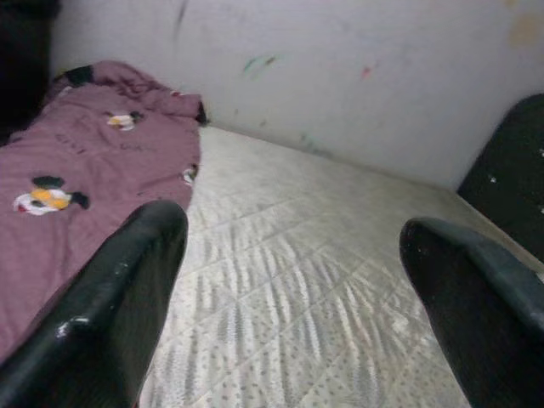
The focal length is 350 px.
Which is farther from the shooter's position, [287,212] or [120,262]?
[287,212]

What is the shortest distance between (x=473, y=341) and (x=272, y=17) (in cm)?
127.6

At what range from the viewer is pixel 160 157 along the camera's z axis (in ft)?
2.82

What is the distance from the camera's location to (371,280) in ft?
2.50

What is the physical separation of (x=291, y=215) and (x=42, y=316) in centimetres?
84.5

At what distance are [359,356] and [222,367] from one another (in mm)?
233

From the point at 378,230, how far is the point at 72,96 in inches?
37.80

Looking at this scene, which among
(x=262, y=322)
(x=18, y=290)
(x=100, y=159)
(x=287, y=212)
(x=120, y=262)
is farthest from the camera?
(x=287, y=212)

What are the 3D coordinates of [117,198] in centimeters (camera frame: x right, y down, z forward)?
(-30.3, -0.9, 66.3)

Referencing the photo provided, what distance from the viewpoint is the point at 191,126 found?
3.600 ft

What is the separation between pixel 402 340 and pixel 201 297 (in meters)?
0.37

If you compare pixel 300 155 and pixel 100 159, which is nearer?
pixel 100 159

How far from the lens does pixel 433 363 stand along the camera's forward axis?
60.5cm

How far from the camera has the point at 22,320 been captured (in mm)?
409

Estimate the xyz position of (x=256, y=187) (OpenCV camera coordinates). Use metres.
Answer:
(-0.052, -0.044, 0.971)

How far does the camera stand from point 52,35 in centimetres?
108.0

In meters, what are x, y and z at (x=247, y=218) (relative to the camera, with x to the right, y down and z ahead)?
(-0.064, 0.037, 0.813)

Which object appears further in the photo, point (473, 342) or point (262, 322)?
point (262, 322)

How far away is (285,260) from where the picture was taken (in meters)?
0.72

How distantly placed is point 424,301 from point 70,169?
0.78 m

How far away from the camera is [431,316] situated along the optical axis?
0.09 m

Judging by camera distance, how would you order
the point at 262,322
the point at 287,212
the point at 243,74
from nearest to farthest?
the point at 262,322
the point at 287,212
the point at 243,74

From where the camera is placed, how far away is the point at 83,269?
6.5 cm
